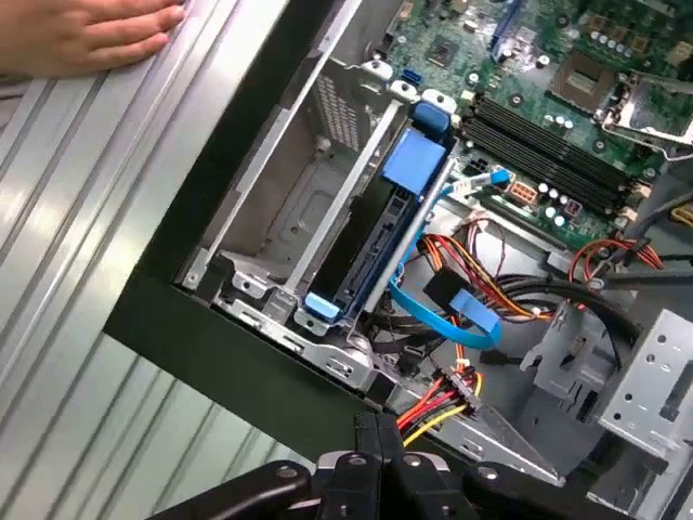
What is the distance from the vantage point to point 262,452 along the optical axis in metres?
0.37

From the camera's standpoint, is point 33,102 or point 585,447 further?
point 33,102

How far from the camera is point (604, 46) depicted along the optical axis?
341 mm

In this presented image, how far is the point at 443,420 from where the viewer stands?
0.19 meters

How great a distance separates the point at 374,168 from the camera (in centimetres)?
21.5

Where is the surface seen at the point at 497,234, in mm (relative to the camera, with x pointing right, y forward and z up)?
(124, 350, 26)

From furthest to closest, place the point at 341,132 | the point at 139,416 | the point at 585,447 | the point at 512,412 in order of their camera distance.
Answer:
1. the point at 139,416
2. the point at 512,412
3. the point at 341,132
4. the point at 585,447

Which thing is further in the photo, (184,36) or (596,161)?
(184,36)

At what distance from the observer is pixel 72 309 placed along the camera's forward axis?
1.246ft

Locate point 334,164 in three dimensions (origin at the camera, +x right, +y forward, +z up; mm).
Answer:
(-11, 366, 87)

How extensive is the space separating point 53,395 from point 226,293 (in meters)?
0.29

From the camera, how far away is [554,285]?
296 mm

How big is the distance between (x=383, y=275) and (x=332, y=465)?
11.7cm

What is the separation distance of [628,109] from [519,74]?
8.9 centimetres

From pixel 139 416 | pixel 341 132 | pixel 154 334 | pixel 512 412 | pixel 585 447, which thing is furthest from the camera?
pixel 139 416

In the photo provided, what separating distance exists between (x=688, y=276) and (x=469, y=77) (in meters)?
0.21

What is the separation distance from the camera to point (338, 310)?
202mm

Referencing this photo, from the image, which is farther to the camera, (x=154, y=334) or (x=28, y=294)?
(x=28, y=294)

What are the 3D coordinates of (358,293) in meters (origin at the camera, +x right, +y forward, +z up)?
(0.006, 0.214, -0.014)

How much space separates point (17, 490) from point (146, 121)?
0.35 m

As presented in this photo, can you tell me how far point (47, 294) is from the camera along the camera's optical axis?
0.38 metres

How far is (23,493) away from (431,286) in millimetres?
429

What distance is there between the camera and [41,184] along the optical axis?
384 mm
